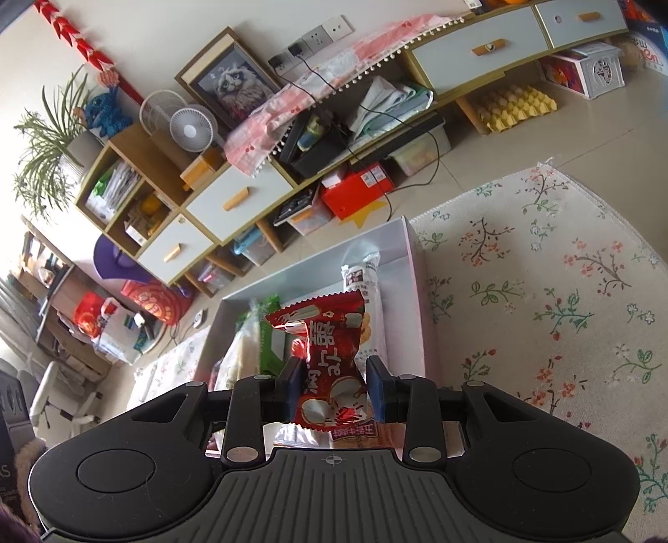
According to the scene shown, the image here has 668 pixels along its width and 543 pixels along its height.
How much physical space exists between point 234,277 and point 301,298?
1.05m

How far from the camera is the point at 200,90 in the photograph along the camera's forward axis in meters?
0.91

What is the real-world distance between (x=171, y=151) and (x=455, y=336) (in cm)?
114.2

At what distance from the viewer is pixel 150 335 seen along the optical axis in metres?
1.53

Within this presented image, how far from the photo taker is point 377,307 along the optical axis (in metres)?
0.25

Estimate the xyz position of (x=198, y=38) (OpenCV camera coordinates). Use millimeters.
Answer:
(-504, -919, 788)

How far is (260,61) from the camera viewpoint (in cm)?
87.5

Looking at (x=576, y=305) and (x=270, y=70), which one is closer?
(x=576, y=305)

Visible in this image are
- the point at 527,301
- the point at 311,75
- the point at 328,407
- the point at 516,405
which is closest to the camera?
the point at 516,405

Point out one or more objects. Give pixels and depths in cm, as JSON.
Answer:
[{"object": "red packet", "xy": [330, 364], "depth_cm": 13.2}]

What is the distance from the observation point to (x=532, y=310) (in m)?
0.18

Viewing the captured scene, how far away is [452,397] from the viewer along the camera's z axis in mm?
88

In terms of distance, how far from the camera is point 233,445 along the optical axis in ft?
0.19

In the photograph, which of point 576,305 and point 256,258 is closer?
point 576,305

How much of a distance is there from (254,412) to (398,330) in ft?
0.62

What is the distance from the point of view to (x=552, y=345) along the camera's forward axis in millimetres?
162

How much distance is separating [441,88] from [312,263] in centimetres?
76.8

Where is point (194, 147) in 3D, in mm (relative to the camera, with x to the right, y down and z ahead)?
(-502, -504, 952)
